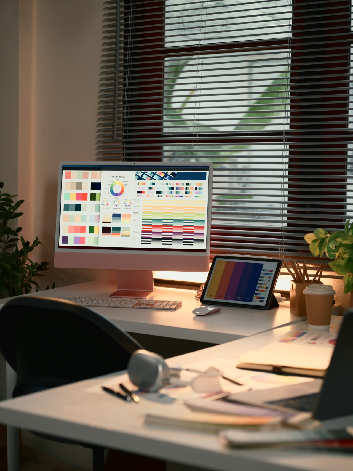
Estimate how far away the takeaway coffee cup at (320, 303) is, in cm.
272.9
